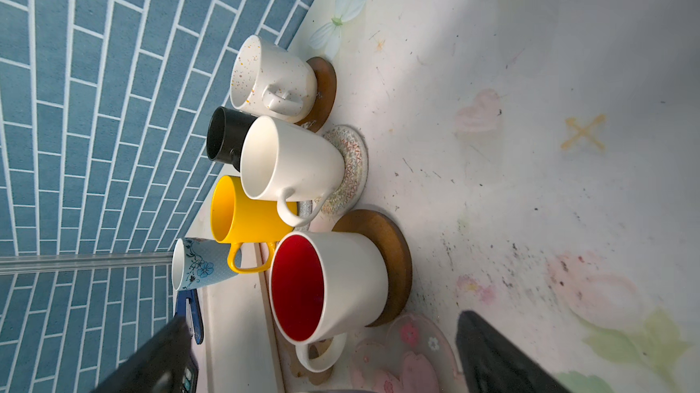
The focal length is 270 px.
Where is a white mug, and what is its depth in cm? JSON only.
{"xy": [271, 79], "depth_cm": 32.8}
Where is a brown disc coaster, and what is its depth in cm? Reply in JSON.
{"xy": [366, 222], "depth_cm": 28.7}
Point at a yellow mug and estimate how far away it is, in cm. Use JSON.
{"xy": [245, 220], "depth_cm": 33.2}
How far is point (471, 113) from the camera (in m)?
0.230
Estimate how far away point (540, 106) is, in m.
0.195
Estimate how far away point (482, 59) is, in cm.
23.0
